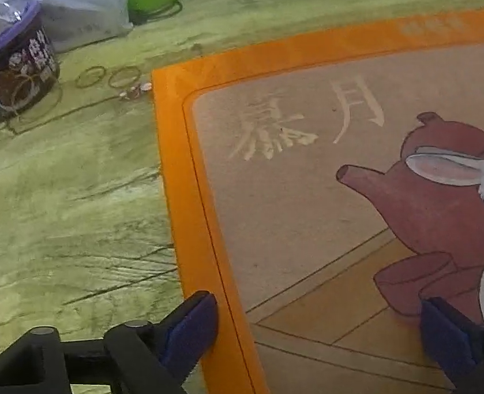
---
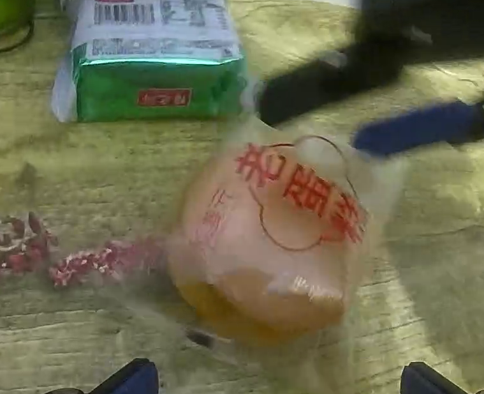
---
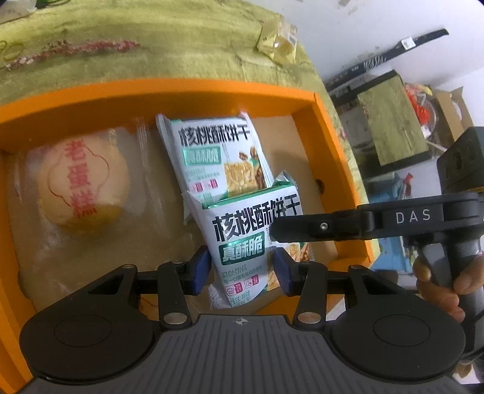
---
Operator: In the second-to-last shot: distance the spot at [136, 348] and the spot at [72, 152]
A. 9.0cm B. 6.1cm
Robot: A. 9.0cm
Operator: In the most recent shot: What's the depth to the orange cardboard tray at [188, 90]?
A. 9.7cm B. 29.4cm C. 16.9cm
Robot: C. 16.9cm
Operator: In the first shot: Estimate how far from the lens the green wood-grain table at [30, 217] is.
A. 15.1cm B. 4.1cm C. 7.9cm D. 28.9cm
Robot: D. 28.9cm
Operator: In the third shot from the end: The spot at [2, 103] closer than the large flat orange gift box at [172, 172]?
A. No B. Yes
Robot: A. No
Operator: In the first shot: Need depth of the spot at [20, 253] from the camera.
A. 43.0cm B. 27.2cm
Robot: B. 27.2cm
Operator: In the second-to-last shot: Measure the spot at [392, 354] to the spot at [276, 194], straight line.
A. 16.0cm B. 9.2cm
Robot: B. 9.2cm
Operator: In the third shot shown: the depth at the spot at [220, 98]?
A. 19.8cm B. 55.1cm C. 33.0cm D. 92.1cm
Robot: A. 19.8cm
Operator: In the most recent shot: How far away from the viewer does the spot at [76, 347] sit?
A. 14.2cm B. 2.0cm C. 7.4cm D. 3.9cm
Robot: D. 3.9cm
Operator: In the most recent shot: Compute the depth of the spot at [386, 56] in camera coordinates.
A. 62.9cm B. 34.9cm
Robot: A. 62.9cm
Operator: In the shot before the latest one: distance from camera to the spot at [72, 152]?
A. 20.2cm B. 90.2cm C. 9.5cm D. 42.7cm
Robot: A. 20.2cm
